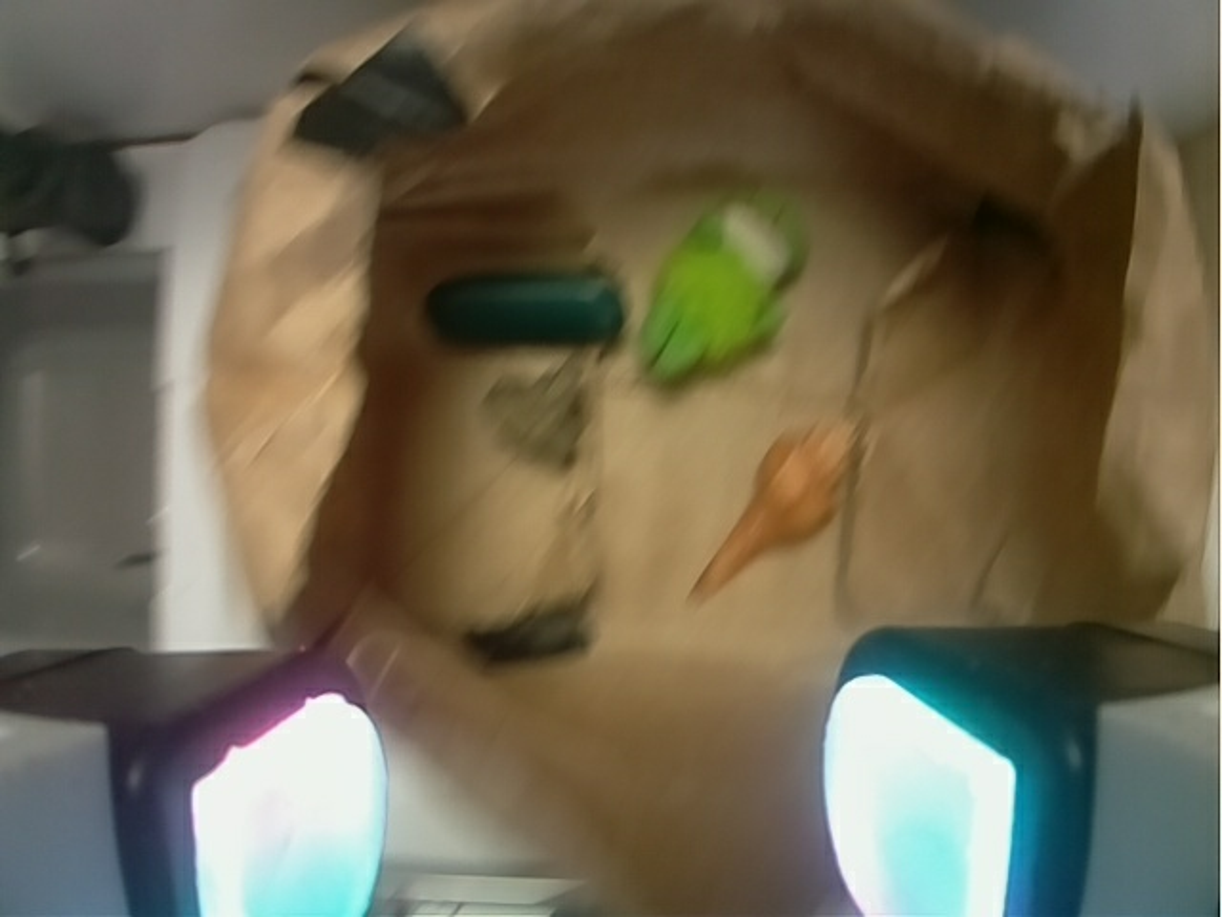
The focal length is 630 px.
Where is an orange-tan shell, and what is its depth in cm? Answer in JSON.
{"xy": [789, 503], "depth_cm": 22.2}
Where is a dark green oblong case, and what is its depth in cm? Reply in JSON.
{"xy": [526, 308], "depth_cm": 22.2}
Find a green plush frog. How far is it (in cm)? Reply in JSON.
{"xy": [715, 285], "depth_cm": 21.4}
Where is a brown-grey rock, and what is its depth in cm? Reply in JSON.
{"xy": [541, 409], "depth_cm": 21.5}
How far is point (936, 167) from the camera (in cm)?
22.7
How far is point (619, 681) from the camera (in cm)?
24.1
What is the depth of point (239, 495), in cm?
12.8
